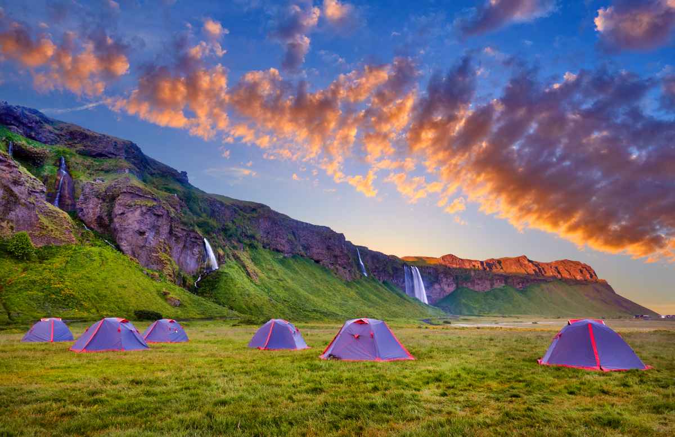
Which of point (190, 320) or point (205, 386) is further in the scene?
point (190, 320)

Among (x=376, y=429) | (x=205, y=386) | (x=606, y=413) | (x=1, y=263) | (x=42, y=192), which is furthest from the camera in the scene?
(x=42, y=192)

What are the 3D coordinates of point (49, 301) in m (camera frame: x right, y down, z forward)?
(-44.66, 12.84, 54.41)

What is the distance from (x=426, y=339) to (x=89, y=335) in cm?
2674

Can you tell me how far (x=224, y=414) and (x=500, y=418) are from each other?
6963mm

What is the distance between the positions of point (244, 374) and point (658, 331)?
2385 inches

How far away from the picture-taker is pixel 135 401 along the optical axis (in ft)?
33.2

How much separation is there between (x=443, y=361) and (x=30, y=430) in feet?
55.0

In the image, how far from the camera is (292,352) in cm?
2239

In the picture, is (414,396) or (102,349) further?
(102,349)

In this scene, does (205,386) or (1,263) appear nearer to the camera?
(205,386)

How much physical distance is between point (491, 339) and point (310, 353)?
2049 cm

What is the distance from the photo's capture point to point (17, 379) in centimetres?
1300

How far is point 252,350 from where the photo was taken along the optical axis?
23.8 metres

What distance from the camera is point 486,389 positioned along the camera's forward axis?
40.4 ft

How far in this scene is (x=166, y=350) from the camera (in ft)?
76.0

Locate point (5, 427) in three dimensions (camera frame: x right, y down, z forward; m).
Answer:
(-7.24, 4.57, 7.65)

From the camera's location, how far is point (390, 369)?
15.8 meters

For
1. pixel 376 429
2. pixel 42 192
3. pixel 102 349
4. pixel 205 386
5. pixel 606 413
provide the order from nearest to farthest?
pixel 376 429 < pixel 606 413 < pixel 205 386 < pixel 102 349 < pixel 42 192

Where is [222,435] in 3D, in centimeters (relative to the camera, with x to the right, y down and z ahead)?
(-244, 460, 743)

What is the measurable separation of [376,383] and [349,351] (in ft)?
19.9

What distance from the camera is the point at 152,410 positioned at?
934 cm

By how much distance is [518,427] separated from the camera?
823 cm
